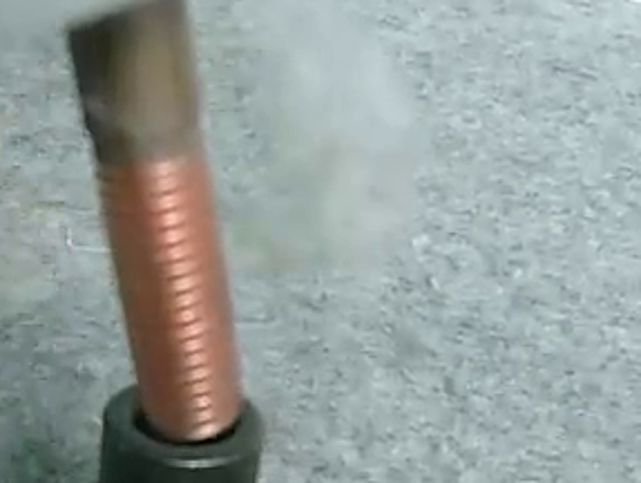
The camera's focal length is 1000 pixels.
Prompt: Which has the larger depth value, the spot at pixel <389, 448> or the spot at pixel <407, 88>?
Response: spot at pixel <407, 88>

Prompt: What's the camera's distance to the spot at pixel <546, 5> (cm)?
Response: 39.4

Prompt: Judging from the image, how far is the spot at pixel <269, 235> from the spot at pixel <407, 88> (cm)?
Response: 9.3

